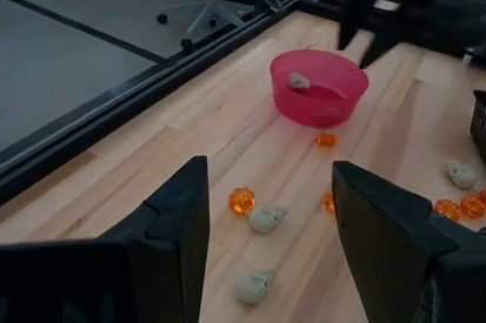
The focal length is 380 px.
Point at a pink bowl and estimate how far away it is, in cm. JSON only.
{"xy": [318, 106], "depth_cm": 42.2}
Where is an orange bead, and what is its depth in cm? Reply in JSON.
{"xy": [243, 195], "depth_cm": 33.8}
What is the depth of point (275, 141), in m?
0.42
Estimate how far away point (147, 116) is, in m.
0.43
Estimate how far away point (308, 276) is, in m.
0.29
